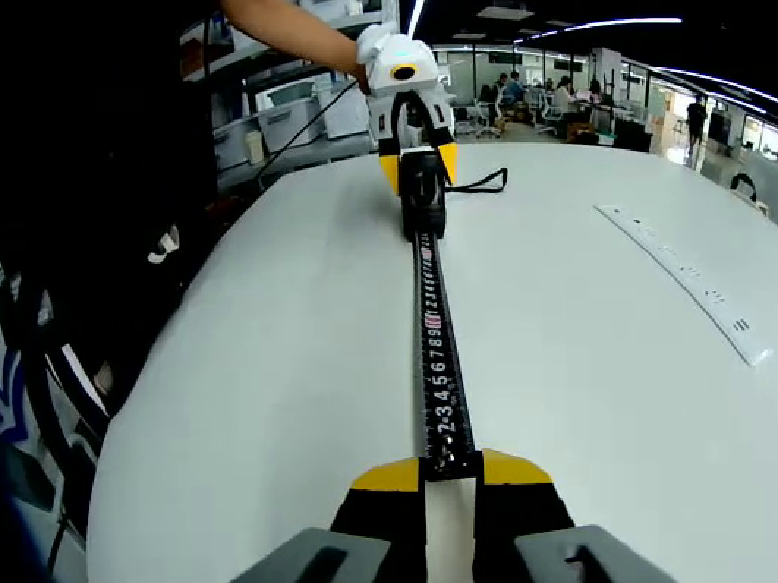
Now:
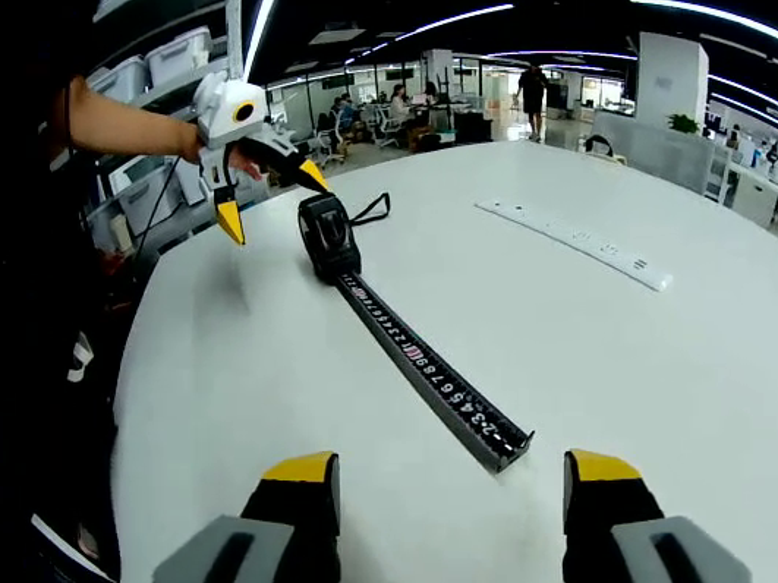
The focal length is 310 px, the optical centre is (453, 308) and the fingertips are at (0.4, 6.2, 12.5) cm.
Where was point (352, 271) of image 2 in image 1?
[433, 232]
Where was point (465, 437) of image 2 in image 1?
[417, 423]
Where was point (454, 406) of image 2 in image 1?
[430, 387]
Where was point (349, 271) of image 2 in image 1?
[430, 232]
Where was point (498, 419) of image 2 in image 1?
[462, 422]
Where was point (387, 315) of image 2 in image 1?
[436, 280]
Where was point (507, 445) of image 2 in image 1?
[451, 454]
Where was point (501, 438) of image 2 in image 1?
[451, 444]
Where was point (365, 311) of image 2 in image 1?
[419, 271]
